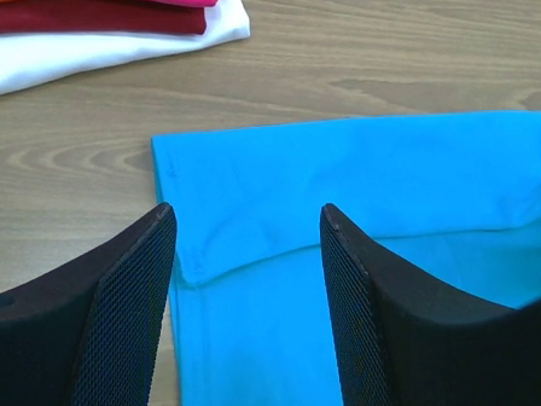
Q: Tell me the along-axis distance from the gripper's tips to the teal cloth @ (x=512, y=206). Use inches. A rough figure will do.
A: 5 in or so.
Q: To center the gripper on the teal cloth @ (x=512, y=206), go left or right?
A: The teal cloth @ (x=512, y=206)? right.
